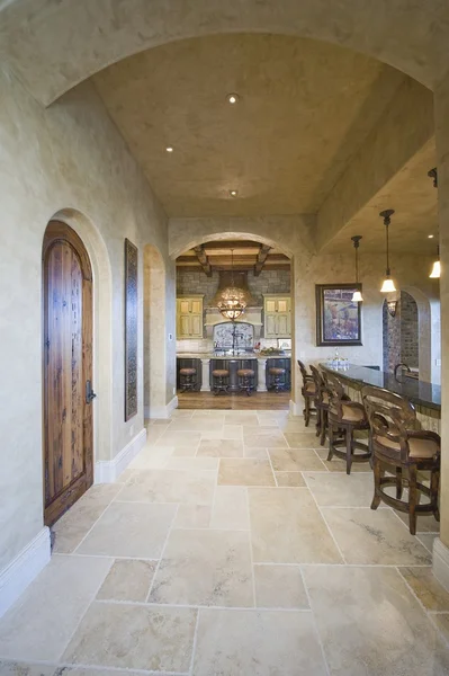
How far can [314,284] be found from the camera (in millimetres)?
5391

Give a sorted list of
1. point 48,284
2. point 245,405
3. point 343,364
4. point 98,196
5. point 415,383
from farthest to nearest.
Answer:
1. point 245,405
2. point 343,364
3. point 415,383
4. point 98,196
5. point 48,284

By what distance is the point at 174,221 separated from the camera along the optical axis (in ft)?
18.0

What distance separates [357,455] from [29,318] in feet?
10.5

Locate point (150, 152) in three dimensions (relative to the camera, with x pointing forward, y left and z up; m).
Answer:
(3.51, 0.86, 2.13)

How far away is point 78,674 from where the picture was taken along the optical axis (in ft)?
4.15

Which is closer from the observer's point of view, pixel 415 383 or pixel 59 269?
pixel 59 269

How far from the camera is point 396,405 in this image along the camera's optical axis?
7.01 ft

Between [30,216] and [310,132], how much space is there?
2.78 metres

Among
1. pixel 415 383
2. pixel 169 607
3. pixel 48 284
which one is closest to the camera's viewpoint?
pixel 169 607

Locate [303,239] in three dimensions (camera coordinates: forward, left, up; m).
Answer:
(5.36, -1.39, 1.73)

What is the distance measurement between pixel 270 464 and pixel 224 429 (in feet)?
4.46

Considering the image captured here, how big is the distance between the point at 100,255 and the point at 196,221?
2.98 m

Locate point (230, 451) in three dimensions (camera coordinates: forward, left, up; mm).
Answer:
(3758, -69, -1394)

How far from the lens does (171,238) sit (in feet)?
18.0

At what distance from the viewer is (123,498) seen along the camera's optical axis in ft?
8.75

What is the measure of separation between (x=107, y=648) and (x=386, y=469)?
240 centimetres

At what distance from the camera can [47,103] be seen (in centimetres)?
189

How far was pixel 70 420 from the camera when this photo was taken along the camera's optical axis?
8.34 feet

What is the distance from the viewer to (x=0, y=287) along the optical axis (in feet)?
5.13

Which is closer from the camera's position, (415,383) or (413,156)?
(413,156)

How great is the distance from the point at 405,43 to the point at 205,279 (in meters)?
8.19

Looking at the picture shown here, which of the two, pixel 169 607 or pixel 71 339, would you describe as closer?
pixel 169 607
